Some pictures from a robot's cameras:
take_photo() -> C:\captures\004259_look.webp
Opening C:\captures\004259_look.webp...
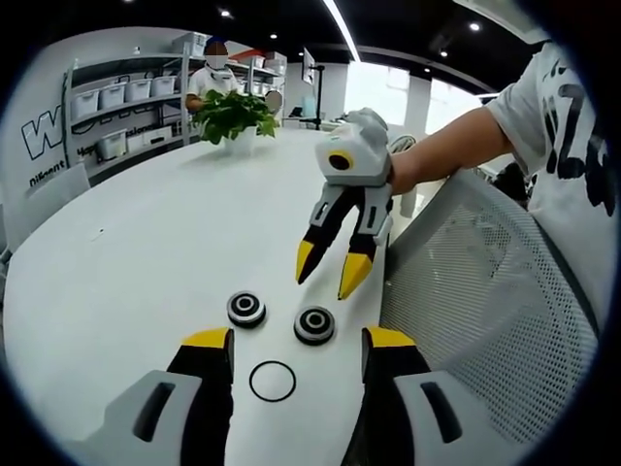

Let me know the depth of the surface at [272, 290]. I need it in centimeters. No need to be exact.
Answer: ~25 centimetres
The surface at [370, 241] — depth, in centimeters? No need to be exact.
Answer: ~20 centimetres
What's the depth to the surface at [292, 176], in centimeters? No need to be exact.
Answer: ~60 centimetres
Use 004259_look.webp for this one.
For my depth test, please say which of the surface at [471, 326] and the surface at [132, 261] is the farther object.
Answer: The surface at [132, 261]
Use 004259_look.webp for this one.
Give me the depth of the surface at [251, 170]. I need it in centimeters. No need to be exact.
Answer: ~63 centimetres
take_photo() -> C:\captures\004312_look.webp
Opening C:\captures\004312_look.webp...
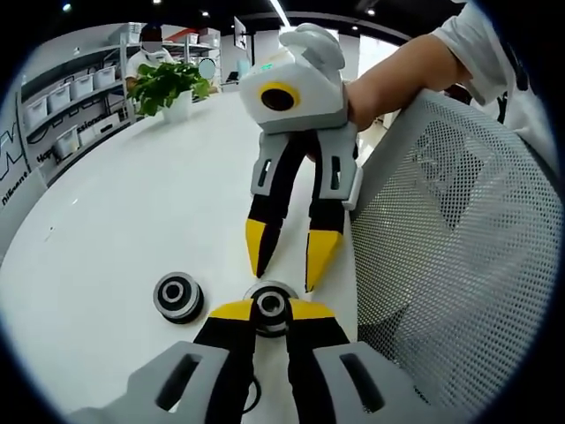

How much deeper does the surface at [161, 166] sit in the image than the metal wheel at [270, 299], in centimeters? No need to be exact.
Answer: ~20 centimetres
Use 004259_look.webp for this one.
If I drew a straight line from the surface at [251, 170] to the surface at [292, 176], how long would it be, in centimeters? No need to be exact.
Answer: ~14 centimetres
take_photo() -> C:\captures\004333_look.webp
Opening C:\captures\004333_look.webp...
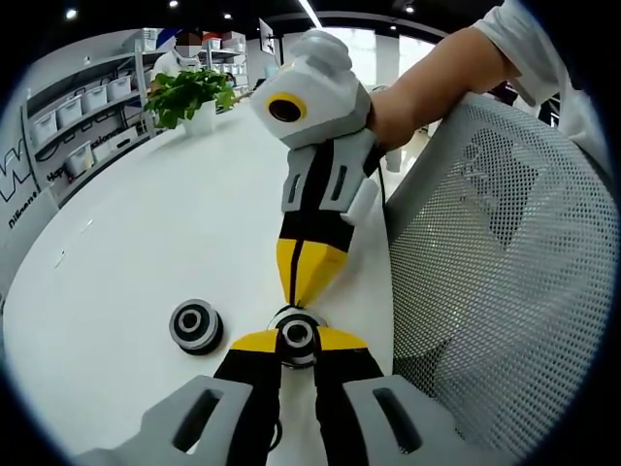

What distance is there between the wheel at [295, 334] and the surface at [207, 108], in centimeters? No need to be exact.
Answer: ~80 centimetres
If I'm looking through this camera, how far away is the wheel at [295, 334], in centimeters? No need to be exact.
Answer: ~13 centimetres
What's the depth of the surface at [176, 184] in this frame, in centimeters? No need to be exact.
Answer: ~33 centimetres
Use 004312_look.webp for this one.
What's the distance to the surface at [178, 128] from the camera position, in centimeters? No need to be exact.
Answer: ~54 centimetres
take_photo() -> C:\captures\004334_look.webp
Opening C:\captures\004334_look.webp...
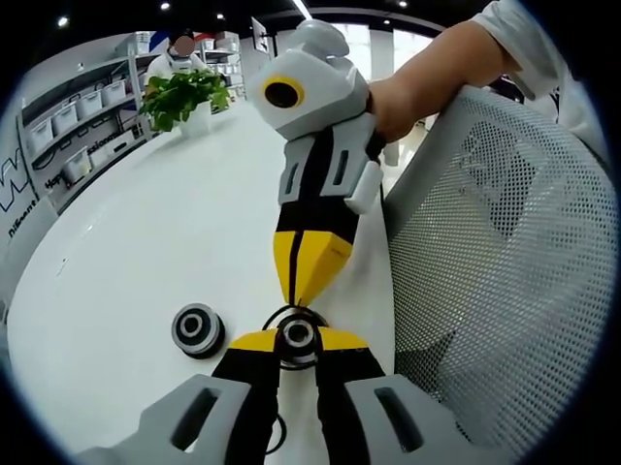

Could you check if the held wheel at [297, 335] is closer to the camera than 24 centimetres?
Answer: Yes
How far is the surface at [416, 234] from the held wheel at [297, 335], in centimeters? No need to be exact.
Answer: ~16 centimetres
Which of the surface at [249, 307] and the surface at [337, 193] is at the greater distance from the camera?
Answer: The surface at [249, 307]
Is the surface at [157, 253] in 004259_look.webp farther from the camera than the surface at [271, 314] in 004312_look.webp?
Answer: Yes
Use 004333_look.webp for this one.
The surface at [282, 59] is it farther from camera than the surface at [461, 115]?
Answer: Yes
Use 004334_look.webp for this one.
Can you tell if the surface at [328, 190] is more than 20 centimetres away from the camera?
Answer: No
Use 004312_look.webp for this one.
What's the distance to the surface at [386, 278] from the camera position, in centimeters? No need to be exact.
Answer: ~17 centimetres
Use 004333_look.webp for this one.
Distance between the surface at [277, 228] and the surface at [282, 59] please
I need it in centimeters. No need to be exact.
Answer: ~209 centimetres
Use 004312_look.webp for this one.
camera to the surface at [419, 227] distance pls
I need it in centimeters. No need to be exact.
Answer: ~15 centimetres
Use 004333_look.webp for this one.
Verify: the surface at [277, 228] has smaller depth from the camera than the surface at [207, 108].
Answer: Yes
